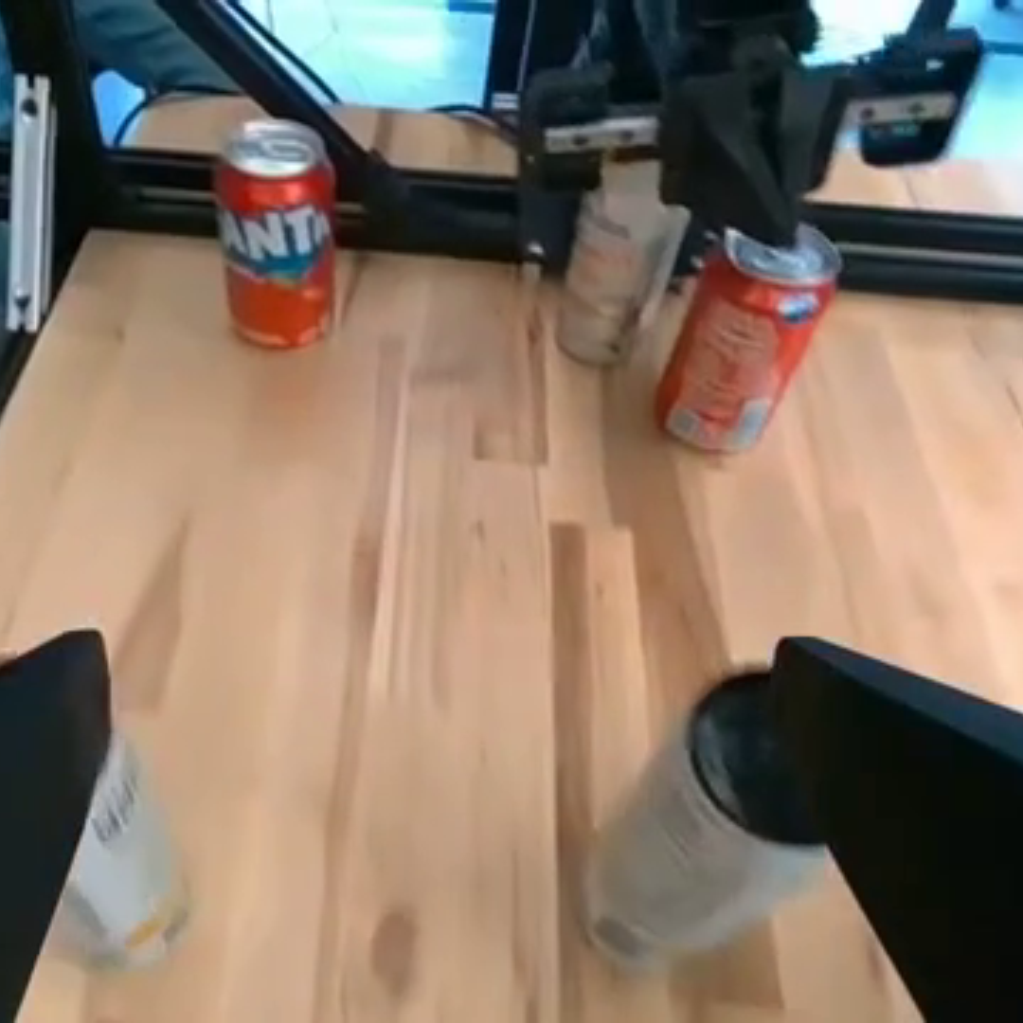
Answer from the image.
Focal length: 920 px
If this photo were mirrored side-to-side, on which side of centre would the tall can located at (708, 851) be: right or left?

left

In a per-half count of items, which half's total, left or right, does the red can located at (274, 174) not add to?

right

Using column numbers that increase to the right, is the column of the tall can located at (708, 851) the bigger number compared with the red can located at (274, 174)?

yes

